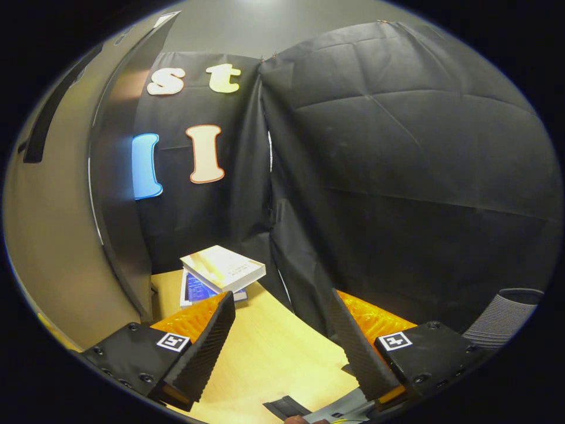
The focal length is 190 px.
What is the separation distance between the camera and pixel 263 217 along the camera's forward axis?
946 mm

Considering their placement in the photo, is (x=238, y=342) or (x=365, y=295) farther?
(x=365, y=295)

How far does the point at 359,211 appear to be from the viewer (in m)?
0.591

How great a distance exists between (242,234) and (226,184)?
300mm

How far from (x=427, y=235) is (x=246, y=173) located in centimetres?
82.5

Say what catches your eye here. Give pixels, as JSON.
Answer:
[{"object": "light wooden tabletop", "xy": [270, 359]}, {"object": "grey cabinet panel", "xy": [63, 235]}]

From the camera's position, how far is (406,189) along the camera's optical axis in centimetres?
44.7

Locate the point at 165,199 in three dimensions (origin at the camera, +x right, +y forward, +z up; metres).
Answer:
(-0.479, 0.655, 0.062)

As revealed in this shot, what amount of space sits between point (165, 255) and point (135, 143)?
54.5cm

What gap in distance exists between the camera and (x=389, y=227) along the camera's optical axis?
51.6 cm

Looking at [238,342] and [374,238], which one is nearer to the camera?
[238,342]

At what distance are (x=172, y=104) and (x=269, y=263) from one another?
1.029 m

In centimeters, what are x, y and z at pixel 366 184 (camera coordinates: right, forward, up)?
(26.8, 54.4, 10.0)

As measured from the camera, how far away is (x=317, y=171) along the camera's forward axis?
0.703 m

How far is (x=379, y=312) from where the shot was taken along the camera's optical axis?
0.300 feet

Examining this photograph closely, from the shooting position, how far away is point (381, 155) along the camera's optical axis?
480mm

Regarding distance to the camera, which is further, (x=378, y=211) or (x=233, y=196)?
(x=233, y=196)

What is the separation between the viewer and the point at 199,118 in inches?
27.55
